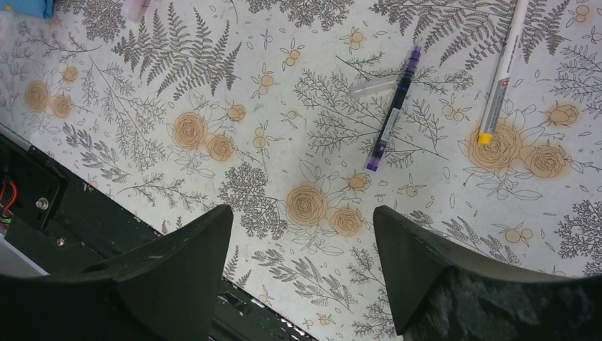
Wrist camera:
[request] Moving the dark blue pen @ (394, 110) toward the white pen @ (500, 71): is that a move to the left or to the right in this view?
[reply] Right.
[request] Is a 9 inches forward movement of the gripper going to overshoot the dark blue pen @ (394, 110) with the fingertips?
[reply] Yes.
